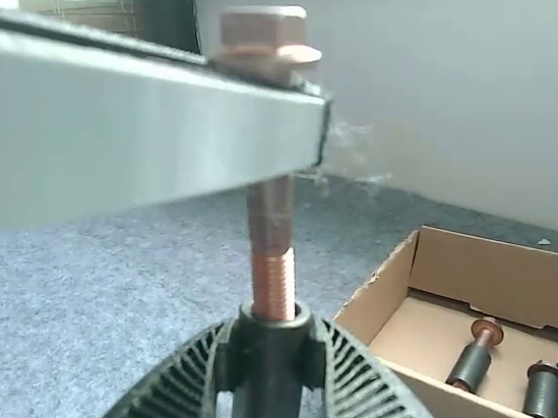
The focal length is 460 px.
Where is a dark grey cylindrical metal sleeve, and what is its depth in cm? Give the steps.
Location: (267, 346)
Opposite edges: (237, 368), (300, 378)
Size in the image = √((300 - 237)² + (378 - 368)²) = 64 px
True size ≈ 1.6 cm
Distance = focal length · true size / size in the image = 460 · 1.6 / 64 = 11.5 cm
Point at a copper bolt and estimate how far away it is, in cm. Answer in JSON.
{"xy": [263, 38], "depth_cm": 8.6}
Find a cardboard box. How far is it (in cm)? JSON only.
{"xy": [444, 279], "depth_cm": 35.1}
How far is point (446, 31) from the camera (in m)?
0.454
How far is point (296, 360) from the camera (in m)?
0.116
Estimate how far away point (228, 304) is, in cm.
38.0
